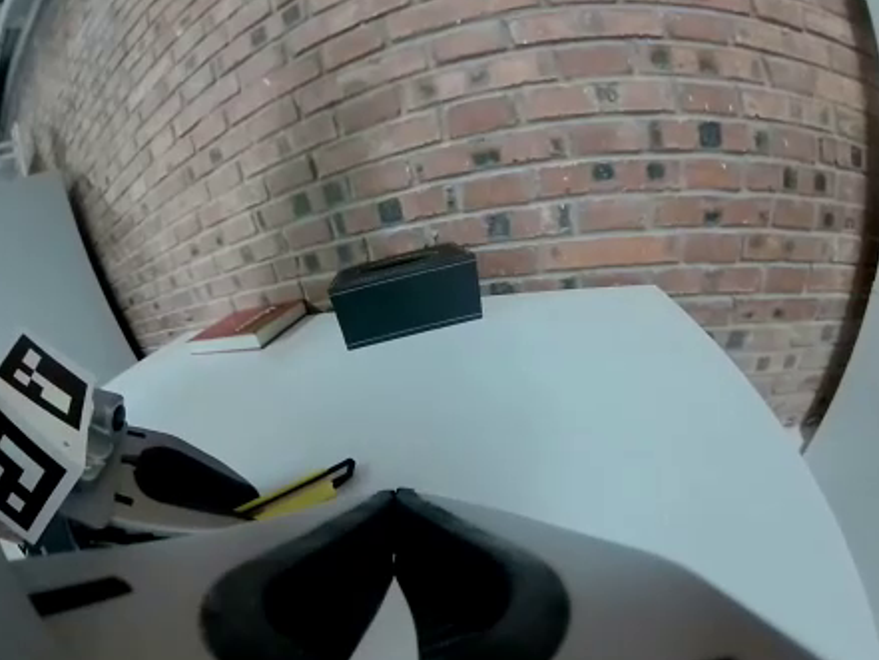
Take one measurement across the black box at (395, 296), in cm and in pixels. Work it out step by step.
Physical span ≈ 19.6 cm
Opposite edges: (335, 311), (477, 277)
Span in pixels = √((477 − 335)² + (311 − 277)²) = 146 px
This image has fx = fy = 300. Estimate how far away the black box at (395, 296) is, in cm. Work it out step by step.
Depth = focal length × physical span / span in pixels = 300 × 19.6 / 146 = 40.3 cm
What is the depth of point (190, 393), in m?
0.43
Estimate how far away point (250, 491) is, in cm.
20.2
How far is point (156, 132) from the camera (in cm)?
53.4
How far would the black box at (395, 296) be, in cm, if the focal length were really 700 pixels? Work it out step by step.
Depth = focal length × physical span / span in pixels = 700 × 19.6 / 146 = 94.0 cm
